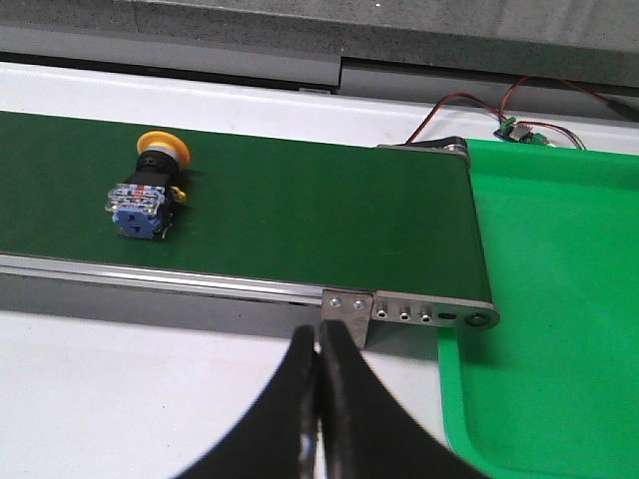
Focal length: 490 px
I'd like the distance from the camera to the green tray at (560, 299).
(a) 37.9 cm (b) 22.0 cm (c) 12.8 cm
a
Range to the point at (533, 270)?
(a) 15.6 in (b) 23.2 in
a
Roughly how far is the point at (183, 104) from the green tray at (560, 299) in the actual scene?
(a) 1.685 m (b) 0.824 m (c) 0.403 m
c
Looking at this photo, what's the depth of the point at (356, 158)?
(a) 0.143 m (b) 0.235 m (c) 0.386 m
c
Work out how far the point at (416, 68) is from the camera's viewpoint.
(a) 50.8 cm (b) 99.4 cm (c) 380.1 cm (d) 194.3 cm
a
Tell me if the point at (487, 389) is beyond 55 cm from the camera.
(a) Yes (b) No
b
